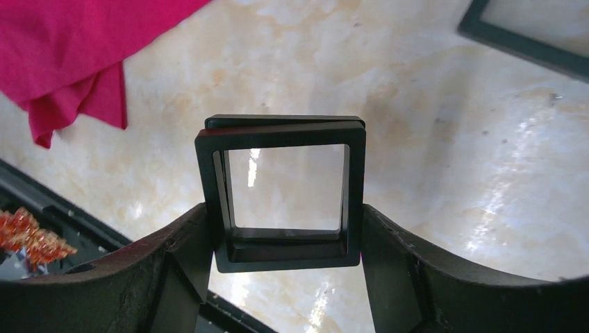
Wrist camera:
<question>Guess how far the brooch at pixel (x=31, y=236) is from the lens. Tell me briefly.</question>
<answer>The depth is 14.9 cm.</answer>
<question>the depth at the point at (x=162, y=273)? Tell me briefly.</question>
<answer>It's roughly 8.5 cm from the lens.</answer>
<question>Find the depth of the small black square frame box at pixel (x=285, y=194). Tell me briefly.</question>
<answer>23.1 cm, roughly.</answer>
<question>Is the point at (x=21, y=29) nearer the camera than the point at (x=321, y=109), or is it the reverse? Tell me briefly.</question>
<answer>Going with the point at (x=321, y=109).</answer>
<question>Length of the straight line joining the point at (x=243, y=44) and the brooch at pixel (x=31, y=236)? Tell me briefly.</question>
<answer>Around 16.8 cm, point to point.</answer>
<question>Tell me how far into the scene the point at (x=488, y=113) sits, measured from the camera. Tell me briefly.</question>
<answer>15.8 cm or so.</answer>
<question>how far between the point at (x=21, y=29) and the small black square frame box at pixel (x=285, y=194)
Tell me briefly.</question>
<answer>Roughly 28.8 cm in a straight line.</answer>
